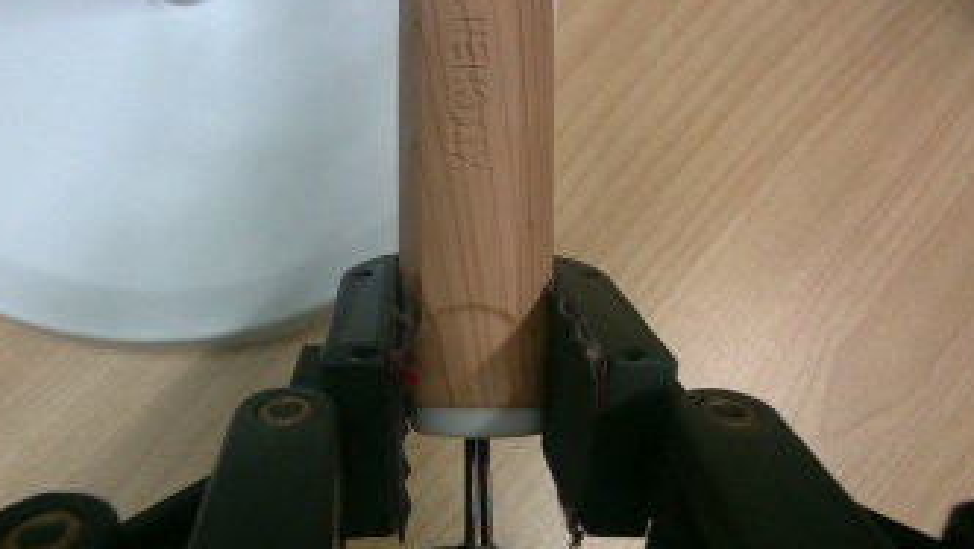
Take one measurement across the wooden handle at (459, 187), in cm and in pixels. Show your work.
Real size ≈ 2.3 cm
Edges: (400, 187), (550, 187)
Size in pixels = 550 - 400 = 150 px
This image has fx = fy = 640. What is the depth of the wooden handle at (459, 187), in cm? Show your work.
Depth = focal length × real size / size in pixels = 640 × 2.3 / 150 = 9.8 cm
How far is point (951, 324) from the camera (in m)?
0.178
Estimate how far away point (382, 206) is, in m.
0.167
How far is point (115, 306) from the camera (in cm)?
15.7
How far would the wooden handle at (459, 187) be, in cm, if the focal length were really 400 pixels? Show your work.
Depth = focal length × real size / size in pixels = 400 × 2.3 / 150 = 6.1 cm
